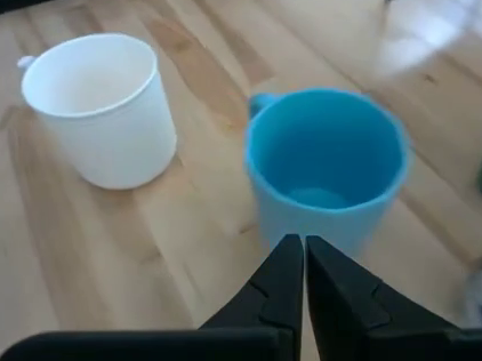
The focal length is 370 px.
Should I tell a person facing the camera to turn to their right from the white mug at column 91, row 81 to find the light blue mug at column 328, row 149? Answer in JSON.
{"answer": "no"}
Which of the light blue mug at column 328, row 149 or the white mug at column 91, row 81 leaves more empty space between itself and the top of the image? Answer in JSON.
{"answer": "the light blue mug"}
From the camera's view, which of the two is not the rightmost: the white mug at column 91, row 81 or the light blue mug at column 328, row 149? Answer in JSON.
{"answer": "the white mug"}
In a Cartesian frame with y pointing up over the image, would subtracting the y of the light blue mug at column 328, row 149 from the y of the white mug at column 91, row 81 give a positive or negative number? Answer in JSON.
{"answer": "positive"}
